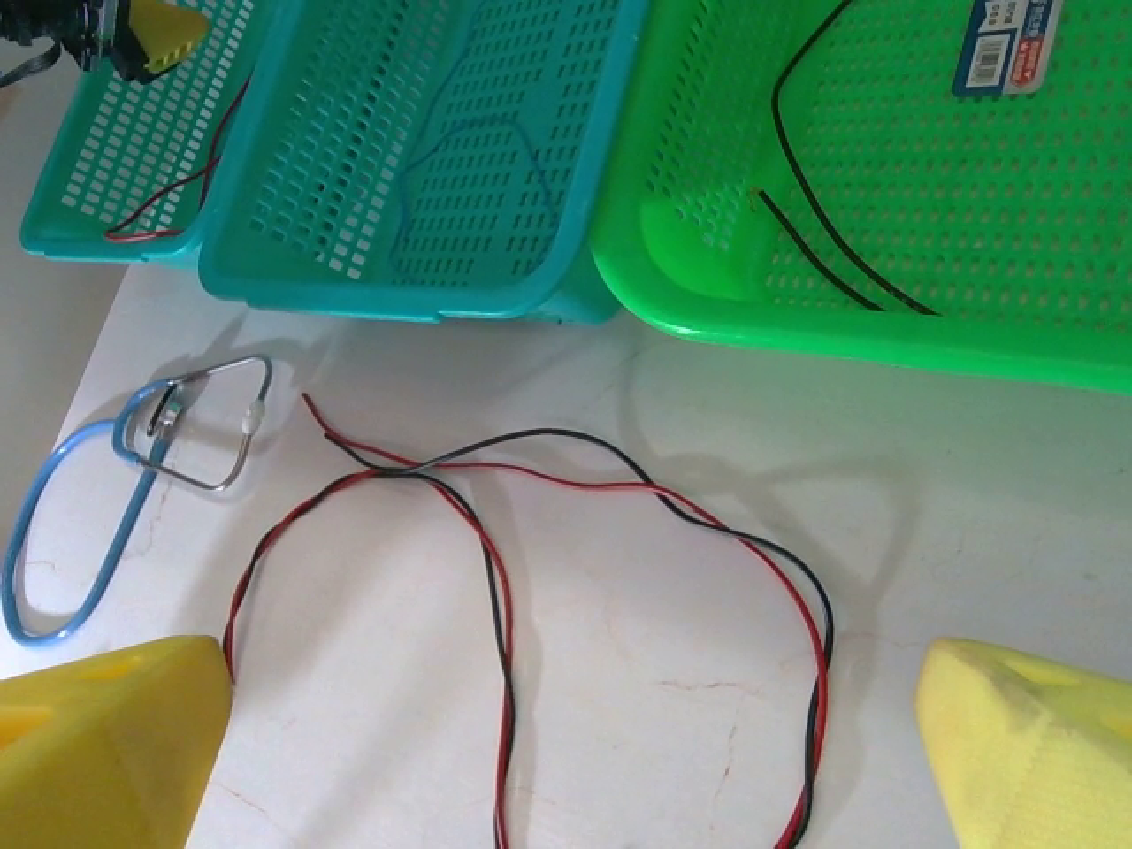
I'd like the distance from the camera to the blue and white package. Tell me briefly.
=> Estimated at 30.7 cm.
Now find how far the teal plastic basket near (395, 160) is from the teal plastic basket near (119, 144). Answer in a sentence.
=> It's about 28.2 cm.
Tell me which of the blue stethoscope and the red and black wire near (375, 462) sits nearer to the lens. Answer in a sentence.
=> The closer one is the red and black wire.
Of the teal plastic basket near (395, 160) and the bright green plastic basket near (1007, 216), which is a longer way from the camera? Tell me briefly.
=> Looks like the teal plastic basket.
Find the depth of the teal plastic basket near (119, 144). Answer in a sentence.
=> I'd estimate 58.1 cm.
